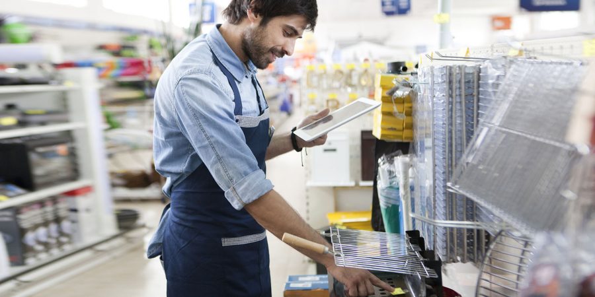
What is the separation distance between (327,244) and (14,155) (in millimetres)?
3423

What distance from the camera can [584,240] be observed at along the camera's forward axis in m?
0.63

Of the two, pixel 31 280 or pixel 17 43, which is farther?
pixel 17 43

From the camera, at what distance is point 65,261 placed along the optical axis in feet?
13.4

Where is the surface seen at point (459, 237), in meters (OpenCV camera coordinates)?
(0.48, 0.27, 1.35)

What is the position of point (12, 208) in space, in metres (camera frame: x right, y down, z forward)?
(-2.28, 0.48, 3.65)

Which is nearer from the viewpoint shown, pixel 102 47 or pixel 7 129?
pixel 7 129

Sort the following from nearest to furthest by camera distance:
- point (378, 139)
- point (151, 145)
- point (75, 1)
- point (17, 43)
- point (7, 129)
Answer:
1. point (378, 139)
2. point (7, 129)
3. point (17, 43)
4. point (151, 145)
5. point (75, 1)

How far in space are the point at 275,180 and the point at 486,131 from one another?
6389 mm

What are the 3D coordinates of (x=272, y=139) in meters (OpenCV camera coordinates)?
(-0.11, -0.04, 2.10)

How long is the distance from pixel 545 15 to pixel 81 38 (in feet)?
55.1

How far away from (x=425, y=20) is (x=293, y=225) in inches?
747

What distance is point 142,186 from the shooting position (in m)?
6.14

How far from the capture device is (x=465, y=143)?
51.8 inches

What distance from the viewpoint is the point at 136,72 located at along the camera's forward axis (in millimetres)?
6617

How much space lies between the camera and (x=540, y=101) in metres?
0.92

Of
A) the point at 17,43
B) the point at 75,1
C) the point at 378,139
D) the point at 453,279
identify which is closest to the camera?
the point at 453,279

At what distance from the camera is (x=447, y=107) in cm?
131

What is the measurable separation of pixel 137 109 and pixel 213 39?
5850 mm

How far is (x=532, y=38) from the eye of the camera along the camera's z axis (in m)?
1.26

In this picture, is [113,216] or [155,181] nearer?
[113,216]

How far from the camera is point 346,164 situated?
13.1 ft

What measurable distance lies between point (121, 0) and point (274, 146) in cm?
737
